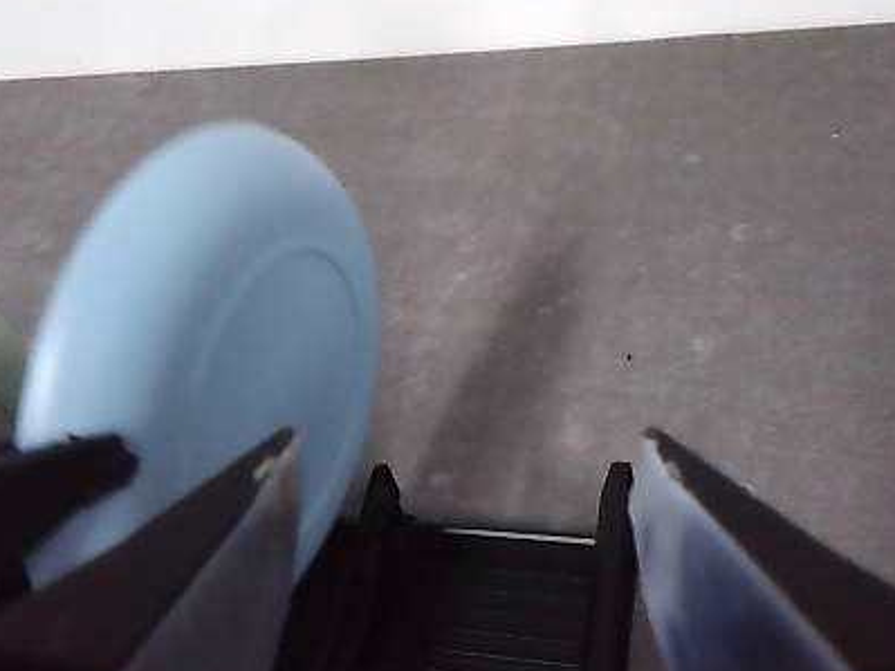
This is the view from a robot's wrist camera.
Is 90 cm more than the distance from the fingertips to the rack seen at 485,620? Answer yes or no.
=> Yes.
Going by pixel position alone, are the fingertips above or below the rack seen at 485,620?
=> The fingertips appear above the rack seen at 485,620 in the picture.
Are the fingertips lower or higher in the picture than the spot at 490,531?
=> The fingertips are higher in the picture.
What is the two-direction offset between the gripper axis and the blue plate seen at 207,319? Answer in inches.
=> To line the gripper up with the blue plate seen at 207,319 in its own frame, it should move 3.3 in to the left and 2.4 in down.
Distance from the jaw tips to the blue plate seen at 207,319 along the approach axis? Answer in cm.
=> The gripper's remaining advance to be level with the blue plate seen at 207,319 is 17.8 cm.
